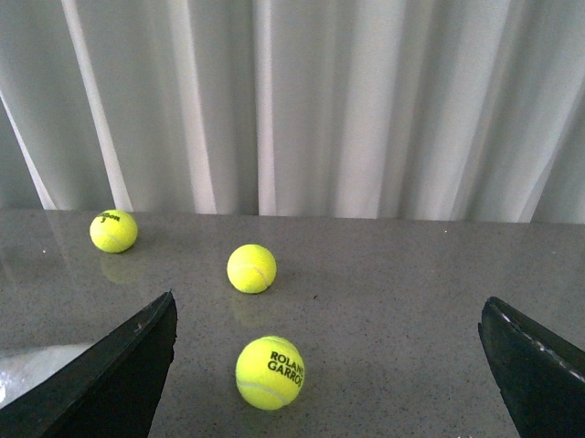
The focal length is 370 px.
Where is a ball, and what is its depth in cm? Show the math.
Position in the image: (271, 365)
Endpoints: (270, 336), (270, 410)
Size in pixels = 410 - 336 = 74 px
Actual size ≈ 6.6 cm
Distance = focal length × actual size / size in pixels = 370 × 6.6 / 74 = 33.0 cm
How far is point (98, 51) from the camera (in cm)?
55.6
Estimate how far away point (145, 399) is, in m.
0.084
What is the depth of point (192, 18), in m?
0.527
